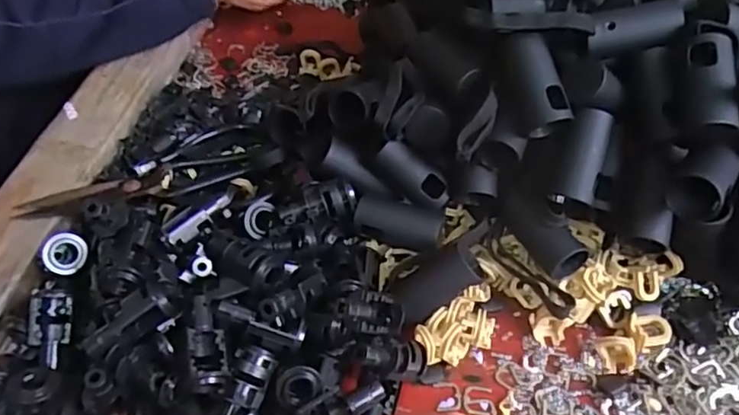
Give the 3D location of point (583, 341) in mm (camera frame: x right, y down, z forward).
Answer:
(142, 89, 402)

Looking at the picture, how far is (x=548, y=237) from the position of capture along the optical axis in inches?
15.61

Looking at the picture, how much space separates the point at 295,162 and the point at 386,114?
0.295 feet

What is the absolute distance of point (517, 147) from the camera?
1.285 ft

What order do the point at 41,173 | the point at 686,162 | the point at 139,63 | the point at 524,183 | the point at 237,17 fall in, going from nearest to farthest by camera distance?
the point at 686,162
the point at 524,183
the point at 41,173
the point at 139,63
the point at 237,17

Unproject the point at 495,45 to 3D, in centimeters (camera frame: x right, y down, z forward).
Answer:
(8.4, -10.8, 40.2)

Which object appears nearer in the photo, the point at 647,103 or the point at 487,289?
the point at 647,103

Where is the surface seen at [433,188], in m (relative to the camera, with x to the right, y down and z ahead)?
(0.046, -0.014, 0.433)

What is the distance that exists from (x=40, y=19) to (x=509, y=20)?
15.85 inches

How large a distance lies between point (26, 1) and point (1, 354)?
0.988 ft

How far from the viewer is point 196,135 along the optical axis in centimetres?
50.9

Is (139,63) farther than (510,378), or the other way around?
(139,63)

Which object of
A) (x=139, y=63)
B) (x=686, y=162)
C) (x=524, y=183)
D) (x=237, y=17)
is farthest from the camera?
(x=237, y=17)

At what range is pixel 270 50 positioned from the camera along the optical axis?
2.102 ft

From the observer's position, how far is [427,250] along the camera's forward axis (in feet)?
1.390

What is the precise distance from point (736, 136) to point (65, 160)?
19.17 inches

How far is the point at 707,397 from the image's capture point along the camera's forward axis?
36.7 cm

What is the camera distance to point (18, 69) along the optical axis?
0.547 meters

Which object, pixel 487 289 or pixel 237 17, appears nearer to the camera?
pixel 487 289

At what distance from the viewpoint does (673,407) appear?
367 mm

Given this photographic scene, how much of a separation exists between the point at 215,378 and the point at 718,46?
35.2 centimetres

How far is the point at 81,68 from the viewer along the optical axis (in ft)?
1.816

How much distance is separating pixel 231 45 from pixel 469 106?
349 millimetres
